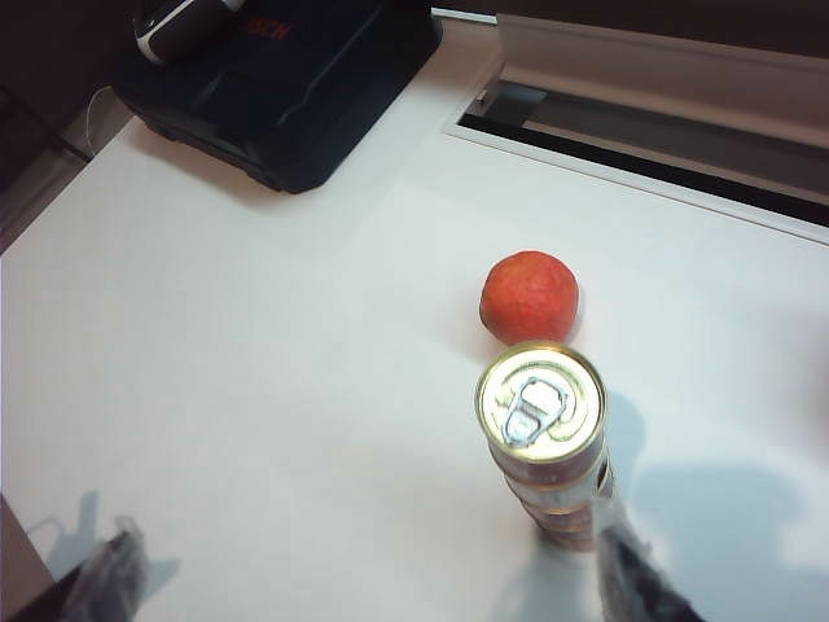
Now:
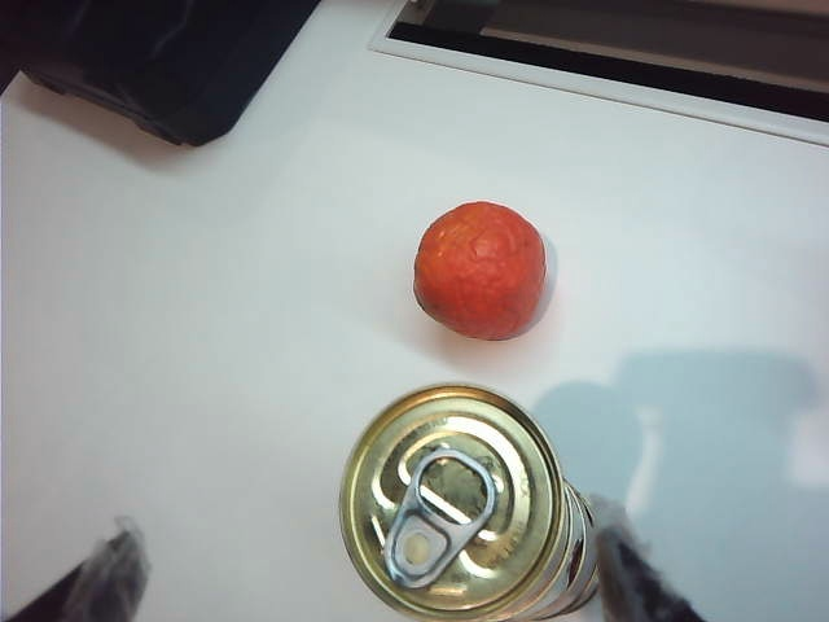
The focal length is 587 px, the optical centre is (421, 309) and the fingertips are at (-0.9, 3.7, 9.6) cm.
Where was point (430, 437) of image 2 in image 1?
[528, 371]
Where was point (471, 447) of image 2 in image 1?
[553, 377]
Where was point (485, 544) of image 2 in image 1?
[557, 429]
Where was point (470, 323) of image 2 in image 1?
[523, 337]
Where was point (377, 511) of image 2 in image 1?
[496, 408]
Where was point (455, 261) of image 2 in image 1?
[515, 290]
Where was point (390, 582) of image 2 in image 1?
[504, 444]
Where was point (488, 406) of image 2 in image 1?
[565, 356]
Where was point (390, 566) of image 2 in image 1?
[504, 436]
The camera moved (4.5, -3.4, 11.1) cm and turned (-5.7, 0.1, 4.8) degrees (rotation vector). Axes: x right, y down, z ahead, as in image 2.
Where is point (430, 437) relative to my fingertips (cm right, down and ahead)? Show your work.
Same point in image 1: (528, 371)
Lens distortion: small
With the camera's turn undone = (528, 371) rotated by (5.7, -0.1, -4.8) degrees = (529, 303)
Parallax in y = 303 − 437 = -134 px
Pixels from centre = 303 − 309 = -6 px
Depth = (focal length × move down − pixels from centre × move ahead) ÷ parallax = (587 × (-3.4) − (-6) × 11.1) ÷ (-134) = (-1995.8 − (-66.6)) ÷ (-134) = -1929.2 ÷ (-134) = 14.4 cm
Right of the camera = (x − centre x) × depth ÷ focal length = (430 − 421) × 14.4 ÷ 587 = 0.2 cm
Down from the camera = (y − centre y) × depth ÷ focal length = (437 − 309) × 14.4 ÷ 587 = 3.1 cm
Offset = (right, down, depth) − fingertips = (0.2, 3.1, 14.4) − (-0.9, 3.7, 9.6) = (1.1, -0.6, 4.8) cm
If I closed now, would that point be between the fingertips? no
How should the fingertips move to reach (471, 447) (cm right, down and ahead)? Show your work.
Same point in image 1: (553, 377)
Lens distortion: small
With the camera's turn undone = (553, 377) rotated by (5.7, -0.1, -4.8) degrees = (554, 307)
Parallax in y = 307 − 447 = -140 px
Pixels from centre = 307 − 309 = -2 px
Depth = (focal length × move down − pixels from centre × move ahead) ÷ parallax = (587 × (-3.4) − (-2) × 11.1) ÷ (-140) = (-1995.8 − (-22.2)) ÷ (-140) = -1973.6 ÷ (-140) = 14.1 cm
Right of the camera = (x − centre x) × depth ÷ focal length = (471 − 421) × 14.1 ÷ 587 = 1.2 cm
Down from the camera = (y − centre y) × depth ÷ focal length = (447 − 309) × 14.1 ÷ 587 = 3.3 cm
Offset = (right, down, depth) − fingertips = (1.2, 3.3, 14.1) − (-0.9, 3.7, 9.6) = (2.1, -0.4, 4.5) cm
If I closed now, would that point be between the fingertips? no
